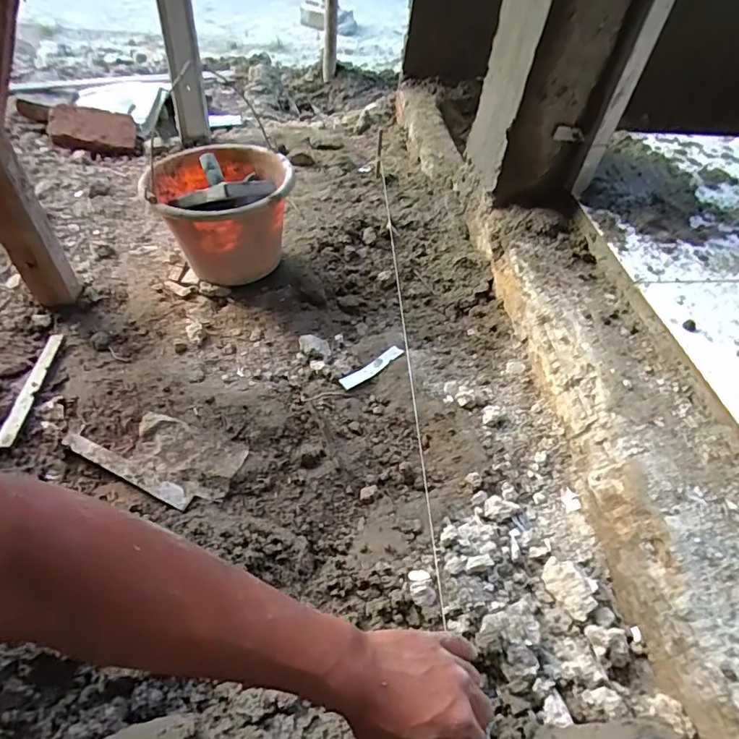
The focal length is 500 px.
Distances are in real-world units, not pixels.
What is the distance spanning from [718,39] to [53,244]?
6.080 feet

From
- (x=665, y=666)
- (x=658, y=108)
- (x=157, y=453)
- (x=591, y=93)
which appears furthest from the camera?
(x=658, y=108)

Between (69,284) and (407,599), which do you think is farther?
(69,284)

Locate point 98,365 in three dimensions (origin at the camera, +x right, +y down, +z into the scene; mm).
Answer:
(-405, -6, 746)

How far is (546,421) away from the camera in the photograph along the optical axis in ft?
2.341

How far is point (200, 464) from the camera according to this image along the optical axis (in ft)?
2.108

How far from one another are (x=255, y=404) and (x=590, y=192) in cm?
69.2

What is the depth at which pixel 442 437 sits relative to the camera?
0.717 m

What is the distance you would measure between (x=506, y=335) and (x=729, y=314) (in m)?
0.307

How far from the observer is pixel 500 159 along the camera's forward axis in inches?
34.18

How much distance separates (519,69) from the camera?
78.6 centimetres

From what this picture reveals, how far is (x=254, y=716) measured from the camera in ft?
1.442

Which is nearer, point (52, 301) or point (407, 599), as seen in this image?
point (407, 599)

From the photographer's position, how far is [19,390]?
700mm

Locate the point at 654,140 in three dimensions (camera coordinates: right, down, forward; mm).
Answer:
(619, -498, 1083)

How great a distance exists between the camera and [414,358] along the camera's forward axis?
2.625 ft

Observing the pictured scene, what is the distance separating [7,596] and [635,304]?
0.786 meters

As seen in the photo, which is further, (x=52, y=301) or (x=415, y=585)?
(x=52, y=301)

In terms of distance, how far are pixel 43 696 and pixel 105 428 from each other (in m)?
0.307

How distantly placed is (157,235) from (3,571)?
83.8 centimetres

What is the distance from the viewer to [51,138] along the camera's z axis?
4.166ft

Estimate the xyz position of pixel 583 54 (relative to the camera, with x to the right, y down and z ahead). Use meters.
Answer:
(0.328, -0.483, 0.765)

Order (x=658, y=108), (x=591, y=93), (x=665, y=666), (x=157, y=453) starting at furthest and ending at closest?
(x=658, y=108)
(x=591, y=93)
(x=157, y=453)
(x=665, y=666)
